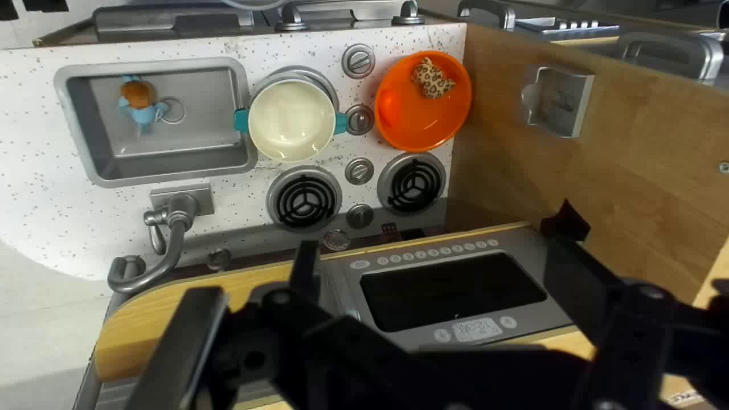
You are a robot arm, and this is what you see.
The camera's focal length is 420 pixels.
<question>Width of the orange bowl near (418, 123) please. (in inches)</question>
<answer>6.3 in</answer>
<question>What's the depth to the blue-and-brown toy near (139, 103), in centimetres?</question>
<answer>63.2 cm</answer>
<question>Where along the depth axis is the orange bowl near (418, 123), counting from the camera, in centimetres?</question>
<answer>70.5 cm</answer>
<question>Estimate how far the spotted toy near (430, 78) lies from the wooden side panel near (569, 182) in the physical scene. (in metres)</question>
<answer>0.273 m</answer>
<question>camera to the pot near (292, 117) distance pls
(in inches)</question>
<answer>25.4 in</answer>
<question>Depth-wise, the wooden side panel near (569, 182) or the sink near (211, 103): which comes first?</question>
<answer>the wooden side panel</answer>
